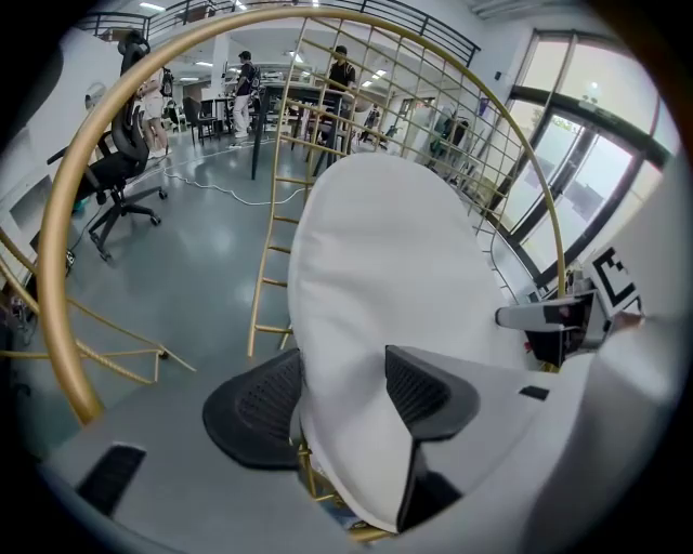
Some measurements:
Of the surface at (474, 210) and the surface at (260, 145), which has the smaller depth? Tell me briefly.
The surface at (260, 145), by the look of it.

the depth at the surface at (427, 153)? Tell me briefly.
Its depth is about 305 cm.

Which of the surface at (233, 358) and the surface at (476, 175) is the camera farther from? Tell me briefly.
The surface at (476, 175), I'd say.

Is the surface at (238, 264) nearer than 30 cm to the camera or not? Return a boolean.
false

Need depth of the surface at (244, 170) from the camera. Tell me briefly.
Estimated at 120 cm.

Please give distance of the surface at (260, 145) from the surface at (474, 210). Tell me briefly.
About 371 cm, straight-line.

